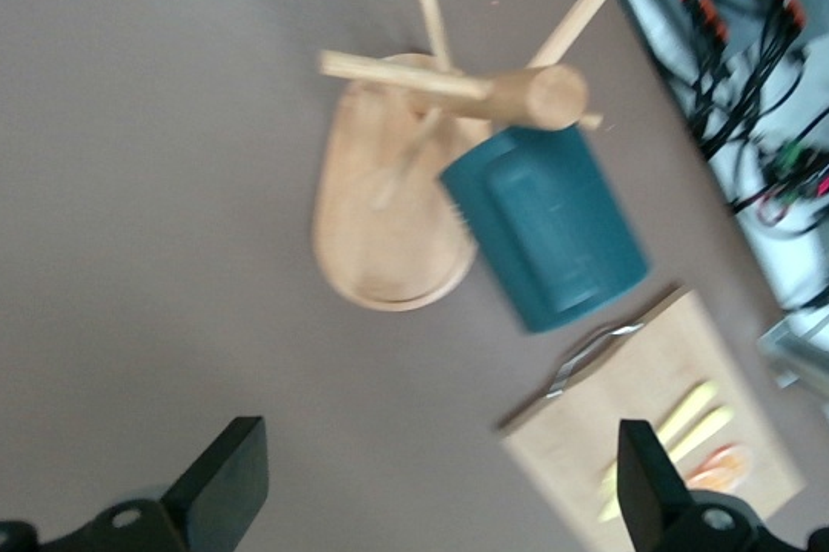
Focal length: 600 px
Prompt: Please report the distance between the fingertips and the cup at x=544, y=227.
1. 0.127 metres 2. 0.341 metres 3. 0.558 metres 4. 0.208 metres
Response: 1

